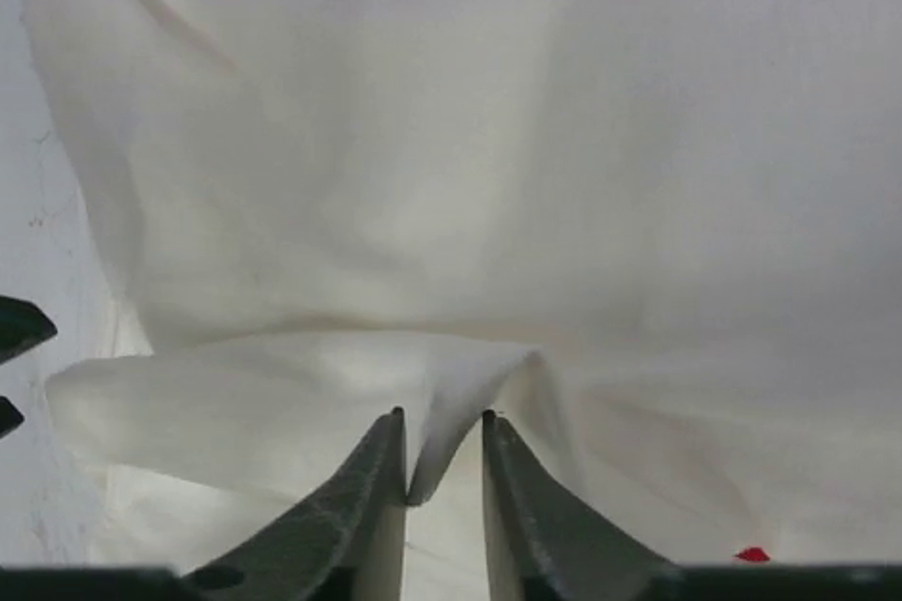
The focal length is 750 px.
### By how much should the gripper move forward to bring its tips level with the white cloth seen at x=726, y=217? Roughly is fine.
3 cm

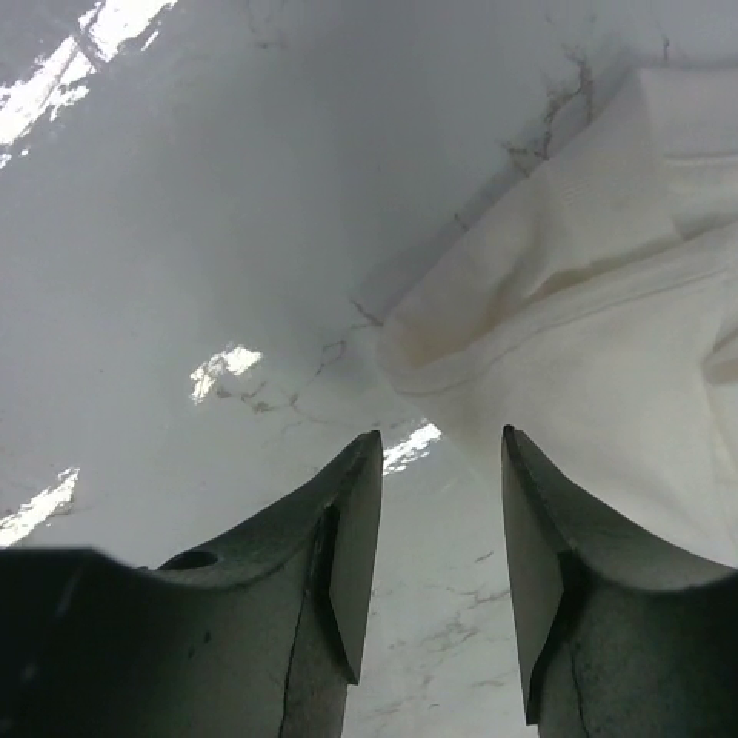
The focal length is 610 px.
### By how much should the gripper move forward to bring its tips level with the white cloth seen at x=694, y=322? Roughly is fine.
4 cm

